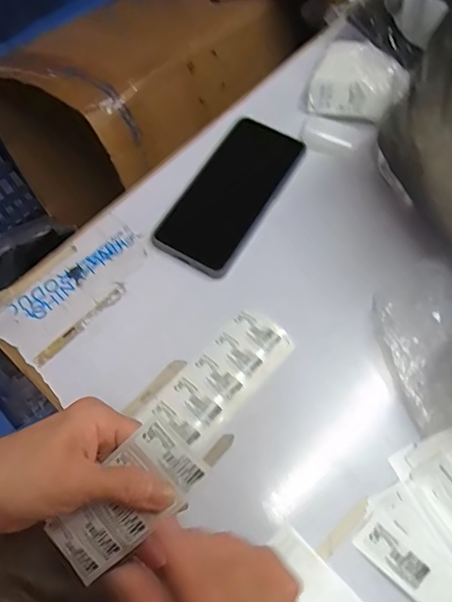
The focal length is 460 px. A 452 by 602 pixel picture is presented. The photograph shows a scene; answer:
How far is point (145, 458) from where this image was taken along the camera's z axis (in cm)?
26.6

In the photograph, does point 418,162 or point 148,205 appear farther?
point 148,205

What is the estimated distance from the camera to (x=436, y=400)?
13.65 inches

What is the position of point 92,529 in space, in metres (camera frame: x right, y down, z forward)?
(-0.084, 0.143, 0.282)

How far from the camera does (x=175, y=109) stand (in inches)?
27.84

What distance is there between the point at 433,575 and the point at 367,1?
0.537 metres

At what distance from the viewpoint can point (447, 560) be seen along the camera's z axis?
0.307m

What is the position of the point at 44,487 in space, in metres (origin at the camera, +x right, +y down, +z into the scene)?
(-0.098, 0.101, 0.243)

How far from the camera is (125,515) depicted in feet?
0.899

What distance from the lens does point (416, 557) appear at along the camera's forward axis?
0.309m

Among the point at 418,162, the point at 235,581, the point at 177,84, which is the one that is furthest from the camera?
the point at 177,84

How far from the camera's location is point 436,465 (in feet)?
1.081

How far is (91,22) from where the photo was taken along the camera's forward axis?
2.985ft

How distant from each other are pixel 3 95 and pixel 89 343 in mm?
590

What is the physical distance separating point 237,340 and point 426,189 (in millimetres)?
192

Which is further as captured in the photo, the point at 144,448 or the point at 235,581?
the point at 144,448

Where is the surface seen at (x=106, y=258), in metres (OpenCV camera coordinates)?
(-0.109, -0.038, 0.419)

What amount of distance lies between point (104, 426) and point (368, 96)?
390mm

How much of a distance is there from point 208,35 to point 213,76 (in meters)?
0.057

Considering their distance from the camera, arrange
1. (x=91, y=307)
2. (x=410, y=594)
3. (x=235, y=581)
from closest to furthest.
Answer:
(x=235, y=581), (x=410, y=594), (x=91, y=307)

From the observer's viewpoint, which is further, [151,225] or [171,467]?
[151,225]

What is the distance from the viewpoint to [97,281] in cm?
41.2

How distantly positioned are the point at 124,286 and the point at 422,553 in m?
0.310
